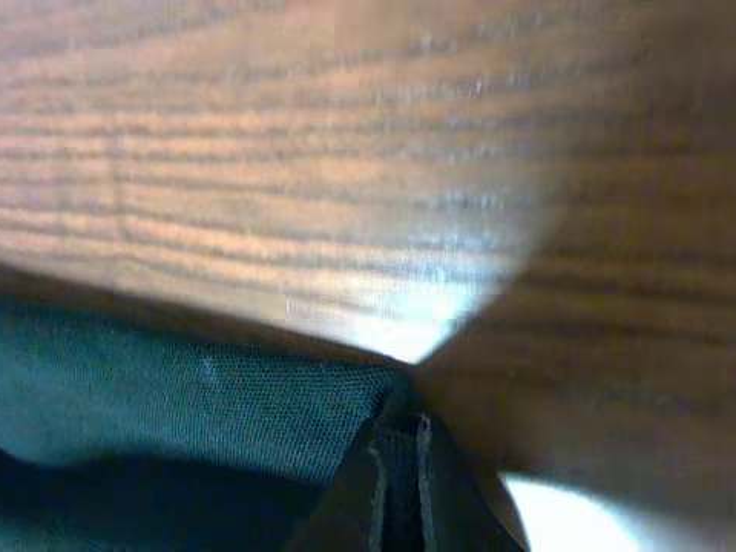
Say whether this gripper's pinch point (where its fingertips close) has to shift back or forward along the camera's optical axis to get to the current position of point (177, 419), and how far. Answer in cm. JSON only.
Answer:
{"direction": "forward", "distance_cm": 3.2}

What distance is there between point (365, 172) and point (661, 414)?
63 mm

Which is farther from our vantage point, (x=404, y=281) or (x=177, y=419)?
(x=177, y=419)

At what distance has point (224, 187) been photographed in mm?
107

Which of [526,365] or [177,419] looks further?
[177,419]

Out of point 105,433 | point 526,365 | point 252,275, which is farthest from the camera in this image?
point 105,433

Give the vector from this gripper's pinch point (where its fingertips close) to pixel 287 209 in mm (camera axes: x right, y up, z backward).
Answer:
(-22, 48, -6)

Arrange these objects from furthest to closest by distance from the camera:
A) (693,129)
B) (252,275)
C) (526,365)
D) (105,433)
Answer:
1. (105,433)
2. (252,275)
3. (526,365)
4. (693,129)

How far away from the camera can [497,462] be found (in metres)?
0.091

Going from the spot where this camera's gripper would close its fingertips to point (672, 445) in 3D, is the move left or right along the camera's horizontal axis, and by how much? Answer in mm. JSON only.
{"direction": "right", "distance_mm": 41}

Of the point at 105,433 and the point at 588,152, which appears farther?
the point at 105,433

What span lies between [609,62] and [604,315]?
1.46 inches

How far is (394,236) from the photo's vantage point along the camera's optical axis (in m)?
0.090

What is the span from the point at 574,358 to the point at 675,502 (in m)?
0.028

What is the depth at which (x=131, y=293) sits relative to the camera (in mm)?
132

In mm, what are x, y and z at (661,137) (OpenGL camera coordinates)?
(40, 19, -65)

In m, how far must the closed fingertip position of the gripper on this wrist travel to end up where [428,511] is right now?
0.030

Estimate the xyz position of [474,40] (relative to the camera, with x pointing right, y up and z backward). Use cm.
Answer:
(1.6, 3.6, -7.5)

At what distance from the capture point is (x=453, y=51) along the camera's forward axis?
0.251ft

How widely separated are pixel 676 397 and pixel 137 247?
0.120 m

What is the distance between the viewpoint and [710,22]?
6.0 centimetres

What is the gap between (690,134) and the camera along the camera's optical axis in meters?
0.064

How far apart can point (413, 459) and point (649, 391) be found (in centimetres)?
4.0

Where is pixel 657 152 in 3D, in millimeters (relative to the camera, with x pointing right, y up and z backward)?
(40, 17, -66)

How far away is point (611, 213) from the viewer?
7.1 cm

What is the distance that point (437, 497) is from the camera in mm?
67

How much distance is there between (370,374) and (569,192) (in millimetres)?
51
